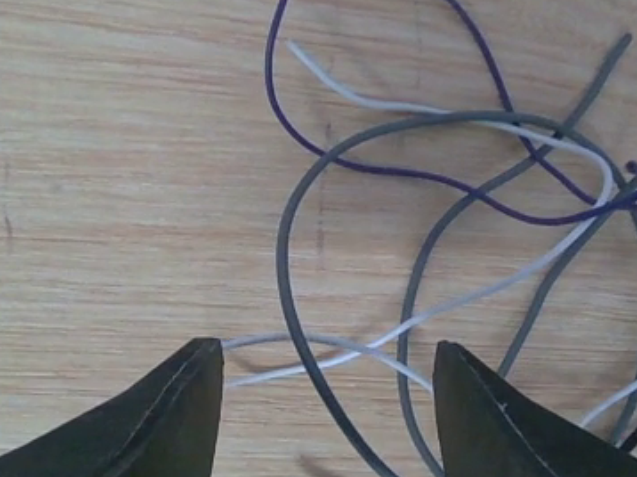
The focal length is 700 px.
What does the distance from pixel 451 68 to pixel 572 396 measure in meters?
0.099

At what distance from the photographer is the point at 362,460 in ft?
0.644

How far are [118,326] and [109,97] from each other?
0.065m

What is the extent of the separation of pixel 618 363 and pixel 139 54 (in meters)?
0.162

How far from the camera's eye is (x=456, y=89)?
19.7cm

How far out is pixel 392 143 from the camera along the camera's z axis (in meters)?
0.198

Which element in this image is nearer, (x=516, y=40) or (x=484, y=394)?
(x=484, y=394)

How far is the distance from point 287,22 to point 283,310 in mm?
81

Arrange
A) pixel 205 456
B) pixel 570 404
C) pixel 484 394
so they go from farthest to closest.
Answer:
1. pixel 570 404
2. pixel 205 456
3. pixel 484 394

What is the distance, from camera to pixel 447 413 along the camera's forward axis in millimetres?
130

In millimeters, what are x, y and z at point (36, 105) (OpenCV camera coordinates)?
(-79, -37, 201)

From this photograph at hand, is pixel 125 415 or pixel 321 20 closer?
pixel 125 415

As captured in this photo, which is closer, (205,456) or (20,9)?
(205,456)

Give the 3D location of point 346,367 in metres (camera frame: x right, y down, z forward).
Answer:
(0.008, 0.037, 0.197)

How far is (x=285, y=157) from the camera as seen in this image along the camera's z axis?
7.82 inches

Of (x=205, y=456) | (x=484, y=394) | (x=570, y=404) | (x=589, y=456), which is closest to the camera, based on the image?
(x=589, y=456)

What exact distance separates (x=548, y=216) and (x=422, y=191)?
0.037 metres

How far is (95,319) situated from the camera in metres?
0.200

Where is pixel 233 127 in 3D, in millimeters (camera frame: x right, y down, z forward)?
(-24, -31, 199)

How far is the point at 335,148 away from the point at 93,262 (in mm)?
75

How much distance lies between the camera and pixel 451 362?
128mm

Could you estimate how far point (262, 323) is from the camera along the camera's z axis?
19.8 cm

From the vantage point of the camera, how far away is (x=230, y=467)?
0.648ft
